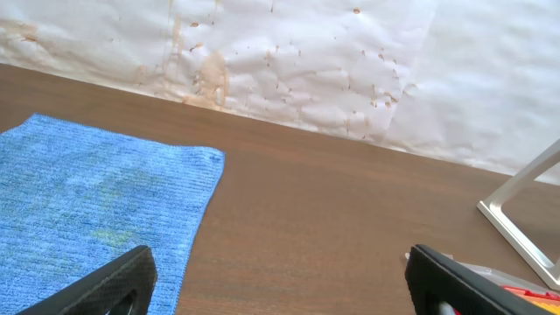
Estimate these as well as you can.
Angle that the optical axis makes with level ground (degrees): 30
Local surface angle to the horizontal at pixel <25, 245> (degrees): 1
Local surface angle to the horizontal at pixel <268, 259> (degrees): 0
